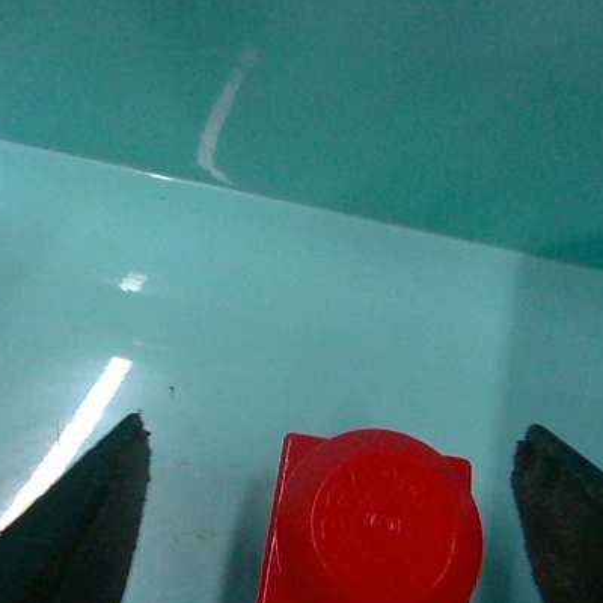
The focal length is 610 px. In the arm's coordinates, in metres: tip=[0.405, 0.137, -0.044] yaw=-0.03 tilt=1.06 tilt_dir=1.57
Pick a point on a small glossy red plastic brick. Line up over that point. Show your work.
Small glossy red plastic brick: at (371, 543)
Spot straight below the gripper: (325, 439)
Offset right in the image ≈ 0.006 m
Offset up in the image ≈ -0.019 m
Image right, in the arm's axes = (cos(yaw), sin(yaw)) = (cos(-0.03), sin(-0.03)) = (1.000, -0.030)
Image up, in the arm's axes = (-sin(yaw), cos(yaw)) = (0.030, 1.000)
Move = offset right × image right + offset up × image up = 0.006 × (1.000, -0.030) + (-0.019) × (0.030, 1.000) = (0.005, -0.019) m
New position = tip + move = (0.405, 0.137) + (0.005, -0.019) = (0.410, 0.118) m
Length of the move = √(0.005² + (-0.019)²) = 0.01965 m
Lined up to begin with (within 0.02 m)? 0.01965 < 0.02, so yes
